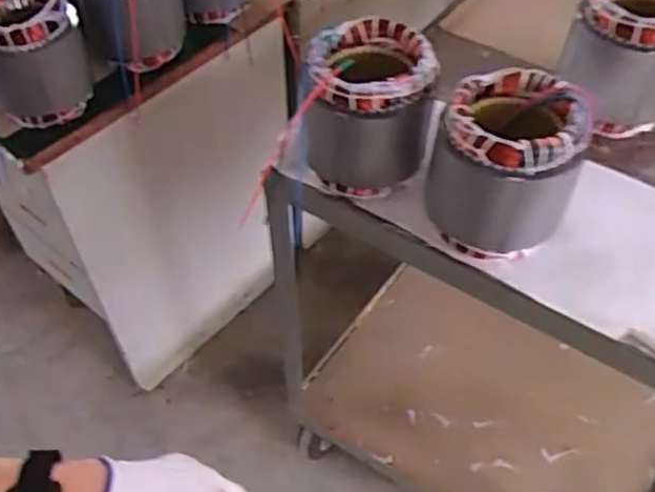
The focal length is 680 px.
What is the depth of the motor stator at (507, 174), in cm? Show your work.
Edges: (507, 68), (507, 258)
Physical span ≈ 20.7 cm
Apparent span = 258 − 68 = 190 px
Depth = focal length × physical span / apparent span = 680 × 20.7 / 190 = 74.1 cm
